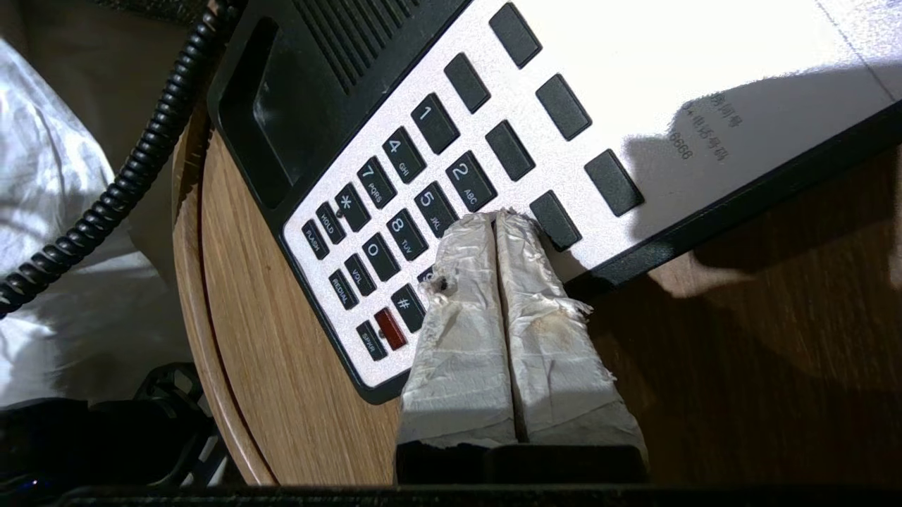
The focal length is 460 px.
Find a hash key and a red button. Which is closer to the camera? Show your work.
Hash key: at (471, 184), depth ≈ 12.5 cm
Red button: at (386, 322), depth ≈ 15.9 cm
Compare the depths: 12.5 < 15.9
Closer to the camera: hash key
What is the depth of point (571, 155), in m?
0.108
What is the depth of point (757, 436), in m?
0.141
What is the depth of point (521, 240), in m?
0.107
